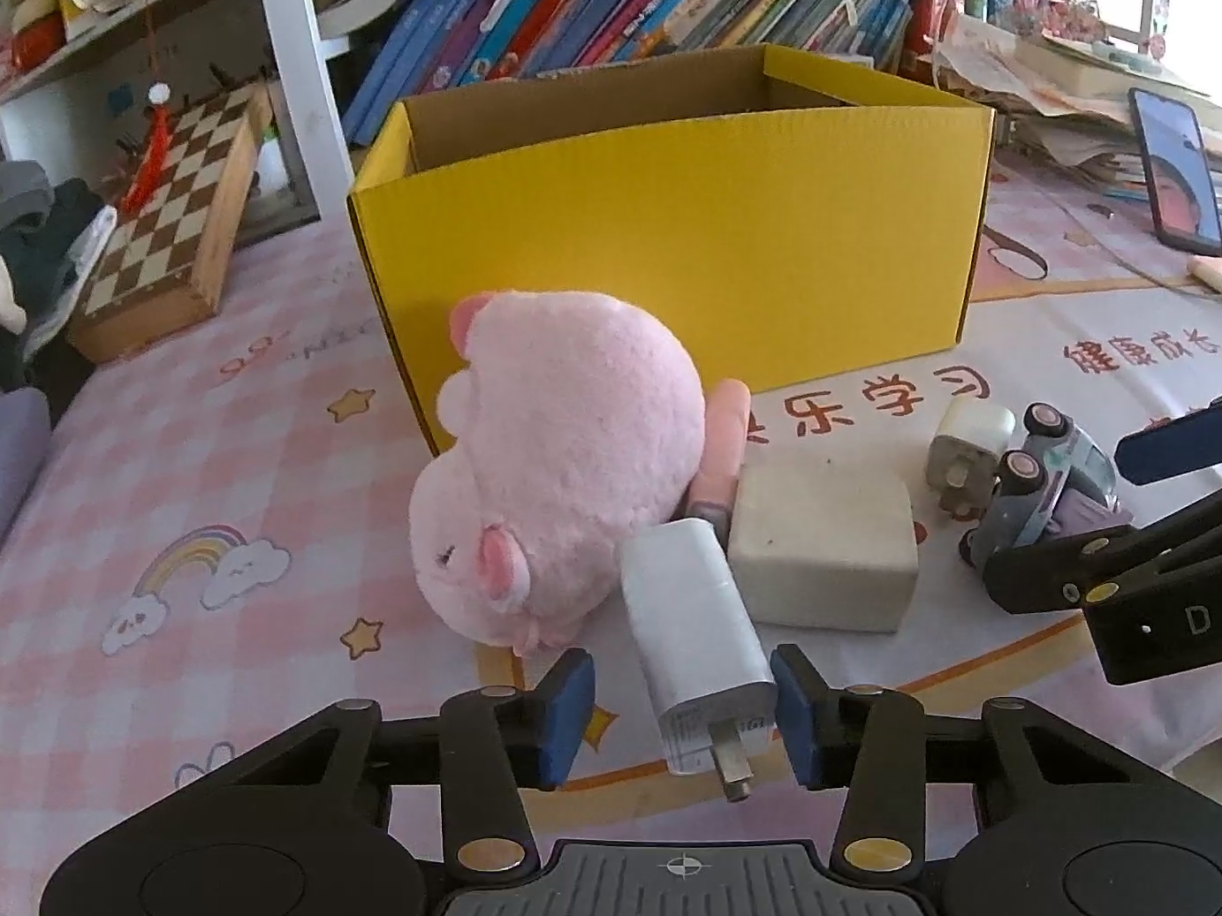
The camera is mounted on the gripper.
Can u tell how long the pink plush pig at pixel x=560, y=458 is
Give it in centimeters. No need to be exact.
10 centimeters.
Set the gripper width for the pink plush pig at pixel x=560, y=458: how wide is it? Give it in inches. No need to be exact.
3 inches.
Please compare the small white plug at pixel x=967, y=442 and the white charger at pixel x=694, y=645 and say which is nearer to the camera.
The white charger.
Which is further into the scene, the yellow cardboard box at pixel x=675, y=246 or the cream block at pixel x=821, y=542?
The yellow cardboard box.
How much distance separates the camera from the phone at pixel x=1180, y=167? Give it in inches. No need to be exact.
16 inches.
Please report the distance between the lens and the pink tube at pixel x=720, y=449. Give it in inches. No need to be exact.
8 inches.
